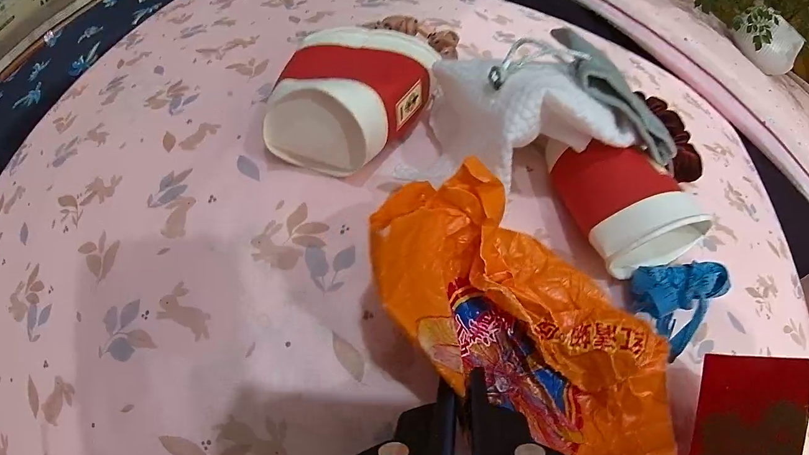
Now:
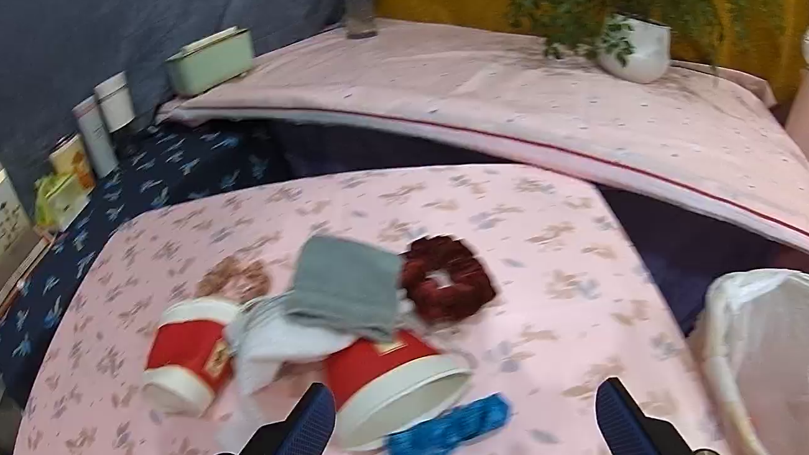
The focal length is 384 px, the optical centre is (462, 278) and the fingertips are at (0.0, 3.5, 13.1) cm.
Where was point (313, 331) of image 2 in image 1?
[602, 109]
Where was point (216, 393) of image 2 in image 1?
[384, 150]
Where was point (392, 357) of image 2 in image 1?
[666, 181]
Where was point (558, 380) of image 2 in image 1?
[741, 276]
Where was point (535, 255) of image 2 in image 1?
[711, 160]
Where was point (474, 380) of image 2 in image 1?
[694, 243]
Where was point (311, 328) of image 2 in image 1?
[600, 105]
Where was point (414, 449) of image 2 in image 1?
[673, 288]
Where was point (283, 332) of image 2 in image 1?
[576, 90]
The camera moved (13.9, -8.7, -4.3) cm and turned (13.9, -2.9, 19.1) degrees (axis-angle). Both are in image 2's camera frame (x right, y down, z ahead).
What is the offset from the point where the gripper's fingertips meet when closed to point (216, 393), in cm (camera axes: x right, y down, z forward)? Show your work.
In image 1: (384, 150)
Lens distortion: too large to triangulate
Depth ≈ 22.8 cm
Right of the camera ≈ -17.9 cm
Down from the camera ≈ 8.4 cm
From the fingertips = (right, down, depth) − fingertips = (-17.9, 8.4, 22.8) − (0.0, 3.5, 13.1) = (-17.9, 4.9, 9.7) cm
If I closed now, would that point be between the fingertips? no
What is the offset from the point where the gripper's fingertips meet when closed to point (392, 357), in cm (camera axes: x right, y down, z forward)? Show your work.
In image 1: (666, 181)
Lens distortion: too large to triangulate
Depth ≈ 21.8 cm
Right of the camera ≈ -4.1 cm
Down from the camera ≈ 4.6 cm
From the fingertips = (right, down, depth) − fingertips = (-4.1, 4.6, 21.8) − (0.0, 3.5, 13.1) = (-4.1, 1.1, 8.7) cm
If I closed now, would that point be between the fingertips? no
